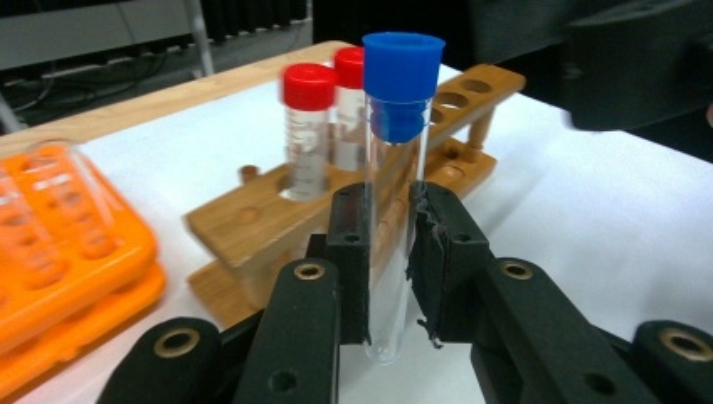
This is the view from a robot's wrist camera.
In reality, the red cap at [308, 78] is 1.8 cm wide.
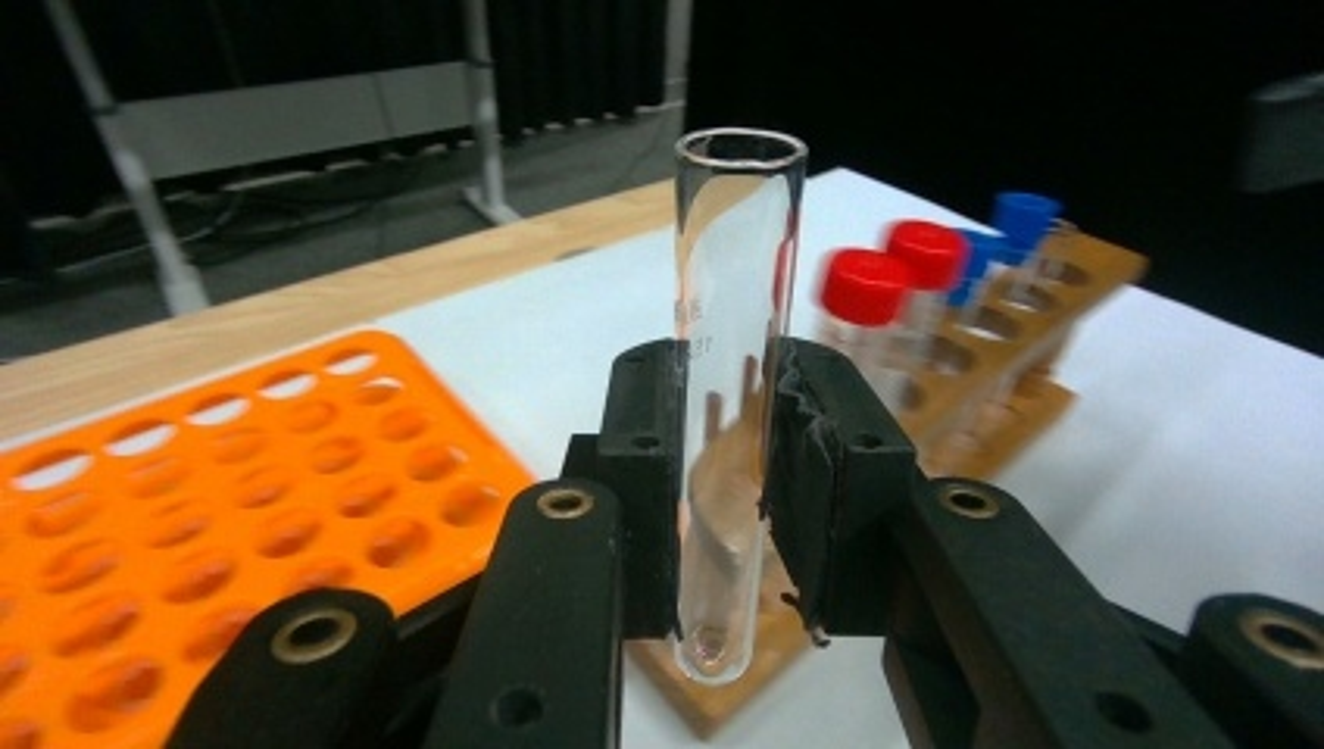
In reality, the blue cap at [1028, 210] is 1.7 cm wide.
